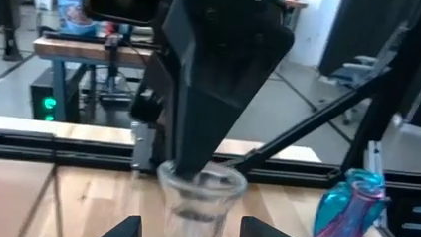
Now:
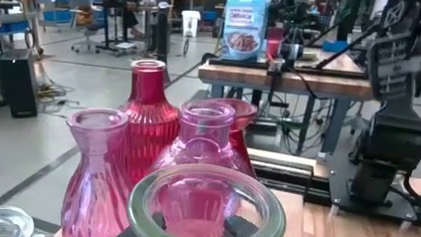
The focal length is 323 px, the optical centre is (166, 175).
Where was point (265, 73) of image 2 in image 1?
[102, 47]
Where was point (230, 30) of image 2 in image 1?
[65, 2]
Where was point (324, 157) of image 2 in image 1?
[137, 126]
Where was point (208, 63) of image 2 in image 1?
[44, 37]
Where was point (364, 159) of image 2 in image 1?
[154, 124]
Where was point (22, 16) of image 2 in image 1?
out of view
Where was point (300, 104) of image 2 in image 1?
hidden
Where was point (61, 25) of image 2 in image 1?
out of view
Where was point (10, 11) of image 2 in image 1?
out of view
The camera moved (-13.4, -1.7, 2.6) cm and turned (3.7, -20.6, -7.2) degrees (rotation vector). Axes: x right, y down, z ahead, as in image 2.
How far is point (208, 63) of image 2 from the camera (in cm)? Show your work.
Match in image 1: (44, 37)
Lens distortion: small
Corrected for the turn = (44, 37) rotated by (-3.7, 20.6, 7.2) degrees = (182, 62)
Disparity in x = 182 - 208 = -26 px
Pixels from centre = 182 - 166 = 16 px
Depth = (focal length · move right - pixels from centre · move ahead) / disparity = (323 · (-13.4) - 16 · 2.6) / (-26) = (-4328.2 - 41.6) / (-26) = -4369.8 / (-26) = 168.1 cm
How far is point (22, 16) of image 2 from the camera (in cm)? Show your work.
Match in image 1: out of view, so can't triangulate
Depth ≈ 479.5 cm
